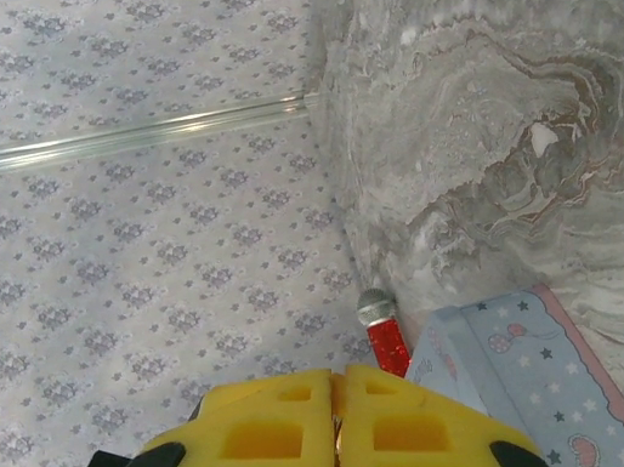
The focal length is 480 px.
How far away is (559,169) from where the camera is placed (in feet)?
0.812

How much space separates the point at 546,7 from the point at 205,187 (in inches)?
27.07

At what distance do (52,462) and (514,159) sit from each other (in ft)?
2.395

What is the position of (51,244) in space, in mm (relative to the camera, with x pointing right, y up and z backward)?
(-424, -17, -790)

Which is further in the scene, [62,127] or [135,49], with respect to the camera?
[62,127]

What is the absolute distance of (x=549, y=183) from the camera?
0.848 ft

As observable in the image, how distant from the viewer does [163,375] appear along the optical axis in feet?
2.413

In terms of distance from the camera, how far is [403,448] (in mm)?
74

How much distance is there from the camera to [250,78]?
2.660ft

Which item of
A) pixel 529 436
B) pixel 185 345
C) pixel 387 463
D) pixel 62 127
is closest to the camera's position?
pixel 387 463

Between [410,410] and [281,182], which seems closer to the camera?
[410,410]

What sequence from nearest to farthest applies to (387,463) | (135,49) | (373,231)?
(387,463) < (373,231) < (135,49)

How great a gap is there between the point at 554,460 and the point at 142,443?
2.058 ft

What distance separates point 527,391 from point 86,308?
0.695 metres

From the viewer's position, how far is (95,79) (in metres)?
0.724

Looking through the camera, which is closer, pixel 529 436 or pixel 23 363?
pixel 529 436

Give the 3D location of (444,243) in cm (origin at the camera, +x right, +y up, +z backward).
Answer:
(11.8, -0.8, -41.6)

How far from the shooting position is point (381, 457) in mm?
62

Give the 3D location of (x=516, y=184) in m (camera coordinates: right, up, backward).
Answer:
(0.128, 0.030, -0.289)

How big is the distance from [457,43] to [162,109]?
63.8 centimetres

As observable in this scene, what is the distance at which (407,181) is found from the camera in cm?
46.8

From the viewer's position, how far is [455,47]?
31.8cm

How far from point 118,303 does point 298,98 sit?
18.66 inches
